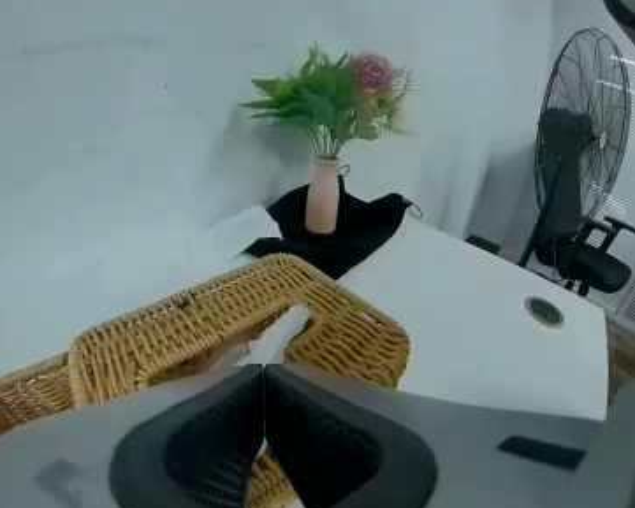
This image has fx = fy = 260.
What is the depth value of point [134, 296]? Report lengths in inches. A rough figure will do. Roughly 11 in from the viewpoint.
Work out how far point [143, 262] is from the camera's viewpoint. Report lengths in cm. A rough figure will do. Somewhere near 34 cm.
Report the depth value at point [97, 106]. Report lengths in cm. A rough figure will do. Point [97, 106] sits about 23 cm away.
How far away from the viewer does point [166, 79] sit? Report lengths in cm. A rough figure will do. Maybe 28 cm.
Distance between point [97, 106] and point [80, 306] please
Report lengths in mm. About 263 mm.
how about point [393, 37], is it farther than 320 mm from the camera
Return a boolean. True
